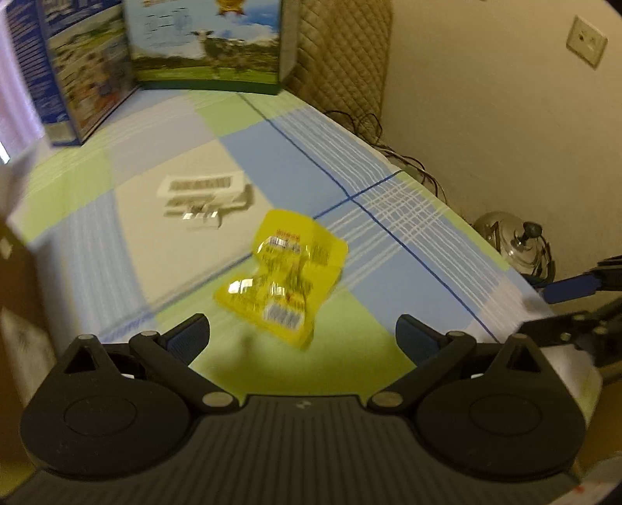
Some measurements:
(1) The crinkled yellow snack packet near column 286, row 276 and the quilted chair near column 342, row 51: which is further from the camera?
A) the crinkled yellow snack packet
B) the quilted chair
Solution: B
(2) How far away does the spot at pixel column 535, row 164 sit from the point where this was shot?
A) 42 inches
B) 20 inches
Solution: B
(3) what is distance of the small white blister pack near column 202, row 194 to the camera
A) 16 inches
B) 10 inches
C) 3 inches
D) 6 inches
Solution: B
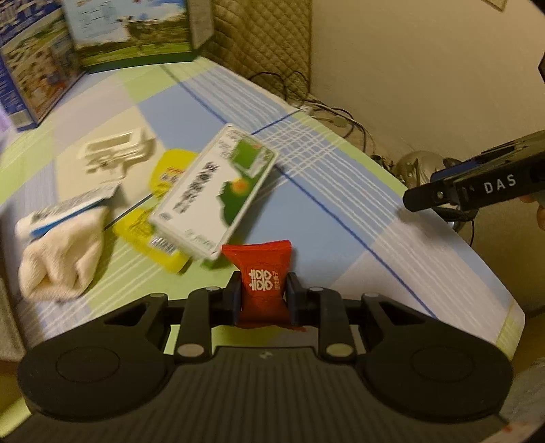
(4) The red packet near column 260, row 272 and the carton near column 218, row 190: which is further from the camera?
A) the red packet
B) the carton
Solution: B
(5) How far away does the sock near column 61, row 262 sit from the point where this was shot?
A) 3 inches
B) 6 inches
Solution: B
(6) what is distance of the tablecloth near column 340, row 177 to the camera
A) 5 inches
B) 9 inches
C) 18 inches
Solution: B
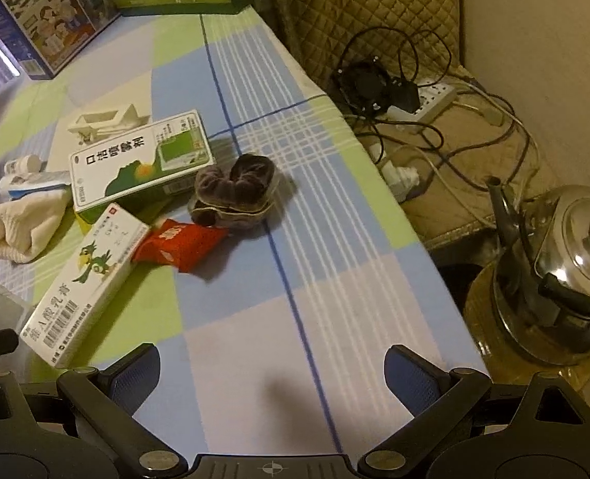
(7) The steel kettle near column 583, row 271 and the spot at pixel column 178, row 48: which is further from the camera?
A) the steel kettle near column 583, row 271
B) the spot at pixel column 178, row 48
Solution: B
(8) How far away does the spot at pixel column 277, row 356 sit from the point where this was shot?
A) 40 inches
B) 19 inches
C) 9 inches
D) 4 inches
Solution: C
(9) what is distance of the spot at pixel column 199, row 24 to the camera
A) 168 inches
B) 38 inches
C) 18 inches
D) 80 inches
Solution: C
